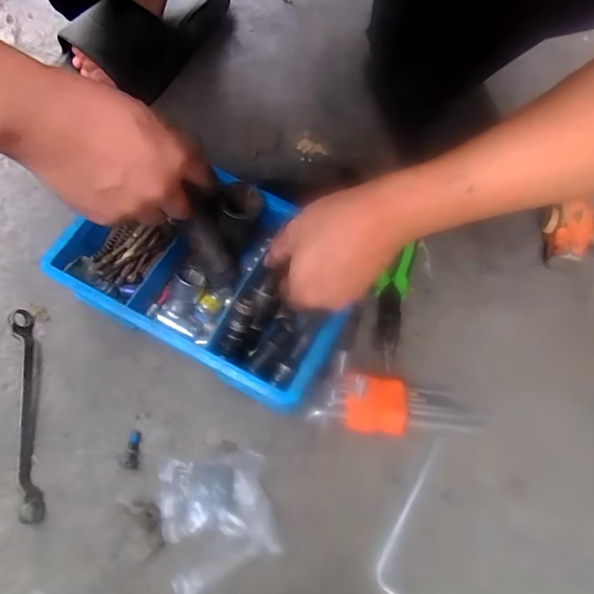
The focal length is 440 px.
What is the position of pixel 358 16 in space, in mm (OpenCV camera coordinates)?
(85, -385, 602)

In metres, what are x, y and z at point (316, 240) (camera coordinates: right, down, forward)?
(0.015, -0.042, 0.326)

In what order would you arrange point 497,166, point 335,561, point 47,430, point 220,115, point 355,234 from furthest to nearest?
1. point 220,115
2. point 47,430
3. point 335,561
4. point 355,234
5. point 497,166

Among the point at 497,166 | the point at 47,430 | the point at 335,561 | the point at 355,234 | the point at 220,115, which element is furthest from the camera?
the point at 220,115

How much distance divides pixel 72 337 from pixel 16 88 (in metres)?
0.262

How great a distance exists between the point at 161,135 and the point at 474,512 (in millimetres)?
399

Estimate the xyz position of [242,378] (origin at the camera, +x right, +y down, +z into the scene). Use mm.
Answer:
(-46, 68, 362)

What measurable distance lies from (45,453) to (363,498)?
0.291m

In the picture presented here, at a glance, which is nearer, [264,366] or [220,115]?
[264,366]

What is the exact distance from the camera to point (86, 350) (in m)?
0.439

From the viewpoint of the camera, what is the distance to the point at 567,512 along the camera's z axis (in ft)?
1.255

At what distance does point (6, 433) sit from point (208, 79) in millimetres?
459

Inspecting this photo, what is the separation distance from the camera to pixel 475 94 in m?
0.425

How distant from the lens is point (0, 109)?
0.242 metres

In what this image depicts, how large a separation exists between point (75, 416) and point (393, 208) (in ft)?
1.130

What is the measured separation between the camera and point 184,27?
1.780ft

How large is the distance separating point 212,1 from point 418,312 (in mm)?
475

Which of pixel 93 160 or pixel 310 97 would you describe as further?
pixel 310 97

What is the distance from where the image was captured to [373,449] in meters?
0.402

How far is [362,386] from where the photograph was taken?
0.399 metres

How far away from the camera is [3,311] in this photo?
450 mm

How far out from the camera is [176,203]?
0.329 meters

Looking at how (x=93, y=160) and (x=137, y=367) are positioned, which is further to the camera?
(x=137, y=367)
